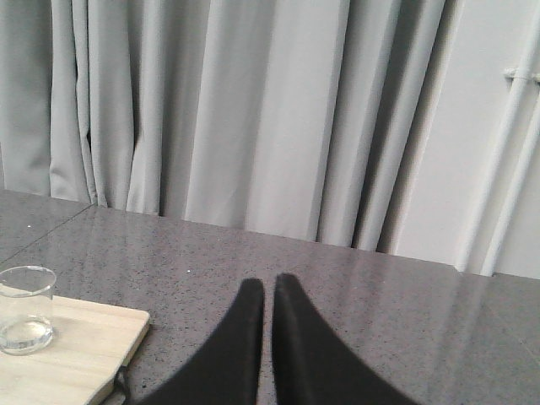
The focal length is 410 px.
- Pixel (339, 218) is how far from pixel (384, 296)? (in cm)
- 19.1cm
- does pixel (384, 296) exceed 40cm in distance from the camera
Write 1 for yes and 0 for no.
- 1
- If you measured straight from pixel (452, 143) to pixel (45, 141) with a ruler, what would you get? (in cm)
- 72.0cm
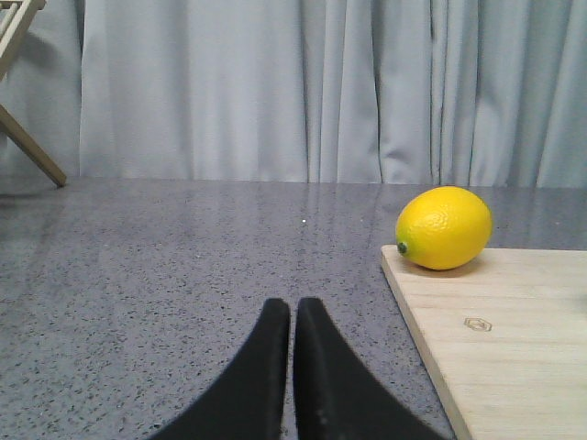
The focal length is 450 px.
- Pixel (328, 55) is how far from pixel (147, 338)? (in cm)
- 51.7cm
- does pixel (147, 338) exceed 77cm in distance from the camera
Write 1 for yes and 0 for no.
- 0
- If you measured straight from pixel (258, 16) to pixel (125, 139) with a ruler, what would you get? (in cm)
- 28.4cm
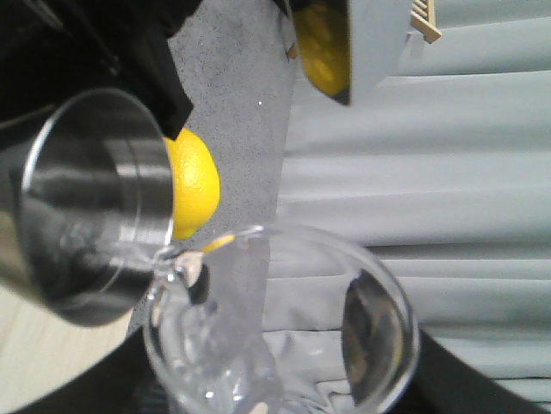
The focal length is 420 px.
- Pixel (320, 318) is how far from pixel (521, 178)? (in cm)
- 65.2cm
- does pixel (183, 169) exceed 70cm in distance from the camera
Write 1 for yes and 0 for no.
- 0
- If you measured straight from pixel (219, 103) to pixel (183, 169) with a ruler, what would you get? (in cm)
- 24.7cm
